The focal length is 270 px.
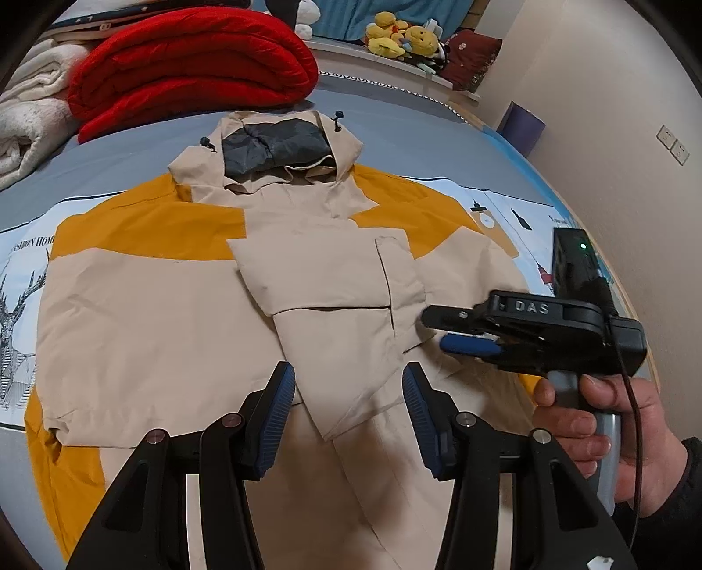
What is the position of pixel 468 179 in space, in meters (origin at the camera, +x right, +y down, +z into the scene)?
(0.271, -0.270, 0.531)

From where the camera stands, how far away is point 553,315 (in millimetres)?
121

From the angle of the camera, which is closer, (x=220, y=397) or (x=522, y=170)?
(x=220, y=397)

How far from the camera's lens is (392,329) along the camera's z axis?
0.721ft

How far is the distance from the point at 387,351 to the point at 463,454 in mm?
149

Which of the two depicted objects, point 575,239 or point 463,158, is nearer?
point 575,239

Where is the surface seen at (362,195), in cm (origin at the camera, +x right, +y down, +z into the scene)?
(1.8, -13.6, 34.3)

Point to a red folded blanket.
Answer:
[189, 61]

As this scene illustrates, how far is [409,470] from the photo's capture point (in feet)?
0.579

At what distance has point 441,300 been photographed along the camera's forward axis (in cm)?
26.6

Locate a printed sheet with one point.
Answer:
[22,285]

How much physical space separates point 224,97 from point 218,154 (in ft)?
0.930

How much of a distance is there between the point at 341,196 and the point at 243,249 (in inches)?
6.65

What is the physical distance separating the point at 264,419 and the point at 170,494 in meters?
0.039

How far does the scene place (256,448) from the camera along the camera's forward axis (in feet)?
0.208

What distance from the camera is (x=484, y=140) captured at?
0.825 metres

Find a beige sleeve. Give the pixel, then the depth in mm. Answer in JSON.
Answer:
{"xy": [333, 316], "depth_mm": 205}

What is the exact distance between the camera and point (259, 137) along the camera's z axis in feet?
0.994

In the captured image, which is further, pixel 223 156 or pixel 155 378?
pixel 223 156

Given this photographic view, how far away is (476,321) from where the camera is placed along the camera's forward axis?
0.561ft
